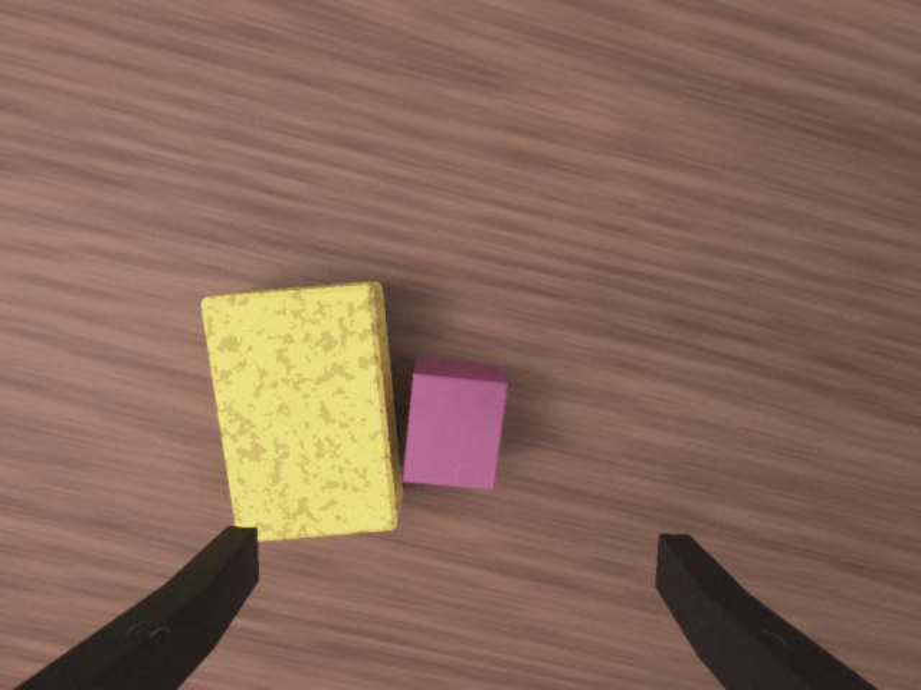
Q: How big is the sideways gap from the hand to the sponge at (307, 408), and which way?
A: 59 mm to the left.
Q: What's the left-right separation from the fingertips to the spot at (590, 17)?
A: 54 mm to the right.
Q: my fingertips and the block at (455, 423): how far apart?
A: Approx. 84 mm.
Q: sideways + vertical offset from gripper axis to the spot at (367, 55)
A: 38 mm to the left and 158 mm up.
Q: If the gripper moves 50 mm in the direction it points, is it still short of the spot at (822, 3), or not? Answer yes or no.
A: Yes.
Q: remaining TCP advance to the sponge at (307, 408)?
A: Approx. 79 mm.
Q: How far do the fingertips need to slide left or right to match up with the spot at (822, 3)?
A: 151 mm to the right.
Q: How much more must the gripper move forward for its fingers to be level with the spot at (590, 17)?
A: Approx. 117 mm.
